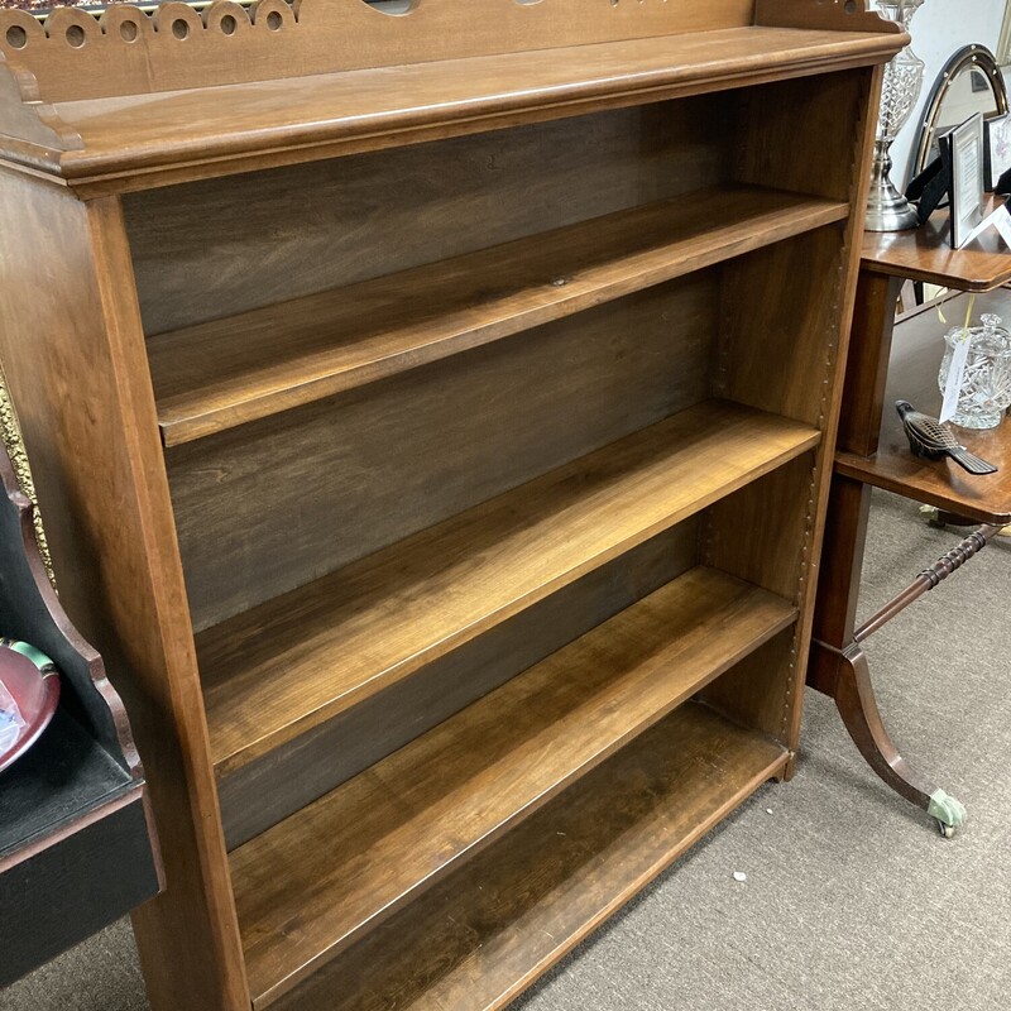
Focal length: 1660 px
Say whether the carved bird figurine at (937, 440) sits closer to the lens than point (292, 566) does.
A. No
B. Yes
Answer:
A. No
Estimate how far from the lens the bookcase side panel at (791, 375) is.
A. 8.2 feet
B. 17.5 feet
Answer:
A. 8.2 feet
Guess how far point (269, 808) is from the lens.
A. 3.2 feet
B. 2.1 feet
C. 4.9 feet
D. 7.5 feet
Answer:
D. 7.5 feet
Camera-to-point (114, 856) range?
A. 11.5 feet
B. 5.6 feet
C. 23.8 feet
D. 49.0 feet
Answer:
B. 5.6 feet
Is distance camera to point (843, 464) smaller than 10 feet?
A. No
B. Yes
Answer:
B. Yes
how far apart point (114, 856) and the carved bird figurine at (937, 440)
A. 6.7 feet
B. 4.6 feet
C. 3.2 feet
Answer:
B. 4.6 feet
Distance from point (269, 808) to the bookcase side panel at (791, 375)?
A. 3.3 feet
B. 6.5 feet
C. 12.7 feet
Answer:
A. 3.3 feet
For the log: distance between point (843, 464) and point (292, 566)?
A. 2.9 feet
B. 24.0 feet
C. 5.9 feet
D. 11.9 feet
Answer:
A. 2.9 feet
